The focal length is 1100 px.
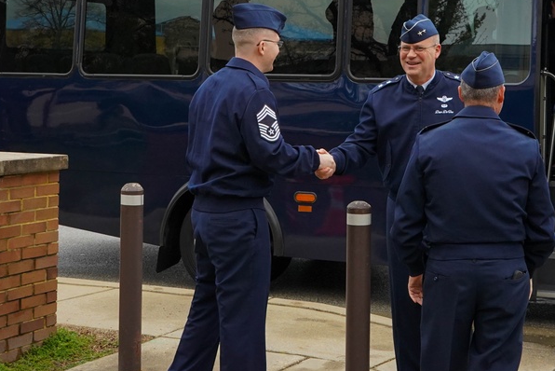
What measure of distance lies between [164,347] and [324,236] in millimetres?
2197

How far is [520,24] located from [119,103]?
3.51 m

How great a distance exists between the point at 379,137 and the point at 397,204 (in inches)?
44.7

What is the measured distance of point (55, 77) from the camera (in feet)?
32.2

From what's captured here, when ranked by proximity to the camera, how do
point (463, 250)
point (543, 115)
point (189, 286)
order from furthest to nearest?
point (189, 286) > point (543, 115) > point (463, 250)

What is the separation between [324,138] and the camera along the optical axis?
865 centimetres

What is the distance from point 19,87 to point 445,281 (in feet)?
21.5

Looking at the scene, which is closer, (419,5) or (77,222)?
(419,5)

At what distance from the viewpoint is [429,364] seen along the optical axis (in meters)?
4.37

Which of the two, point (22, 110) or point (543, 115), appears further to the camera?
point (22, 110)

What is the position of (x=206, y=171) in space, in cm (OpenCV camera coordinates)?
(-33, -7, 510)

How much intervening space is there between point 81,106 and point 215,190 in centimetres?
485

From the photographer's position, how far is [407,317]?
534 cm

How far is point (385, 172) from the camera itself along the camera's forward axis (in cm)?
555

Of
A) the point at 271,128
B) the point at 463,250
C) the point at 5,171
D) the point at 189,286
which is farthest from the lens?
the point at 189,286

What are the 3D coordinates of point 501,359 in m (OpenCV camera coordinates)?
(0.87, 0.67, 4.23)

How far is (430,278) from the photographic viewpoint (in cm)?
430

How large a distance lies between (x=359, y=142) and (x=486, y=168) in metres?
1.42

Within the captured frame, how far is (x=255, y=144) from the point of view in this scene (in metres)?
4.97

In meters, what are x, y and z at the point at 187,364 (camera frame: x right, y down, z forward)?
(-0.43, 0.87, 5.41)

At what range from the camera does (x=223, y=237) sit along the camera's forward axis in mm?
5084

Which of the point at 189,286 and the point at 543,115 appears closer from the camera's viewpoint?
the point at 543,115

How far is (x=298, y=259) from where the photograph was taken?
1129cm
